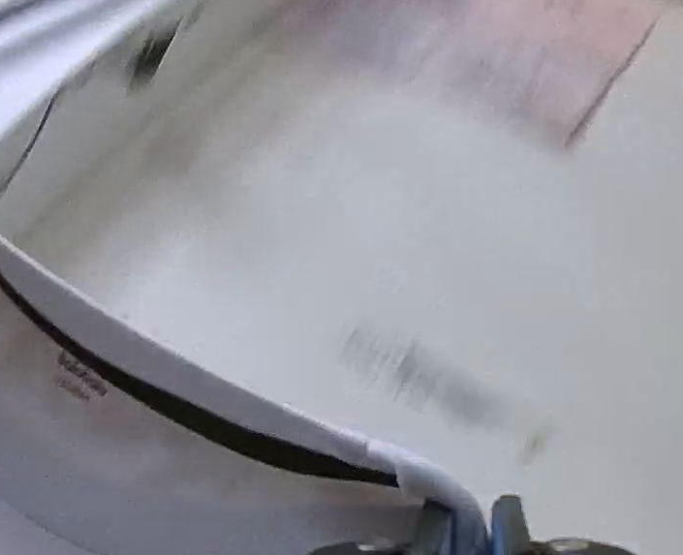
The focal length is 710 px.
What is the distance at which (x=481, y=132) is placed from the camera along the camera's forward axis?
98.9 centimetres

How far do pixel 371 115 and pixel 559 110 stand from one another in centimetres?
27.4

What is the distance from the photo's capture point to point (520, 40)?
1121mm

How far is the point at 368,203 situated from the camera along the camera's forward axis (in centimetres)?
92.9

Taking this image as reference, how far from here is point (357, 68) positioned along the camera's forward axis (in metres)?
1.12

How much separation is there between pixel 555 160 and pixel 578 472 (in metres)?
0.45

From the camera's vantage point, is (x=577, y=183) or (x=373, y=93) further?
(x=373, y=93)

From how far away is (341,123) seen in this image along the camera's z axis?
1040 millimetres

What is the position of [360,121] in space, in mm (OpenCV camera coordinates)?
(24, -227, 1035)

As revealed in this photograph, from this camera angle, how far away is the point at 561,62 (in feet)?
3.52

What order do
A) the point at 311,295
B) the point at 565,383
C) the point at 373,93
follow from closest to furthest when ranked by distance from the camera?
the point at 565,383, the point at 311,295, the point at 373,93

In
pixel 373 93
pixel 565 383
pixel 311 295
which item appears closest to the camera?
pixel 565 383

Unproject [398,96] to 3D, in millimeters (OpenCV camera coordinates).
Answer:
(80, -274, 1062)

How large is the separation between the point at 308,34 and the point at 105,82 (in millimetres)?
385

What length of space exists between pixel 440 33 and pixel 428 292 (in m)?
0.54

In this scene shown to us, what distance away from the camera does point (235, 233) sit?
3.060 ft

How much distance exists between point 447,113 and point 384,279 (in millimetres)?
312

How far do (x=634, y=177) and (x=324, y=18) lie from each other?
24.90 inches

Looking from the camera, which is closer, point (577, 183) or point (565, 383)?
point (565, 383)

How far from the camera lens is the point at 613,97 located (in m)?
1.01

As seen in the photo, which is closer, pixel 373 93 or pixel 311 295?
pixel 311 295

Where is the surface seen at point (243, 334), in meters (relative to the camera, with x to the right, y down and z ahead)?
(-0.115, 0.065, 0.834)

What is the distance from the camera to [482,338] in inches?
30.61
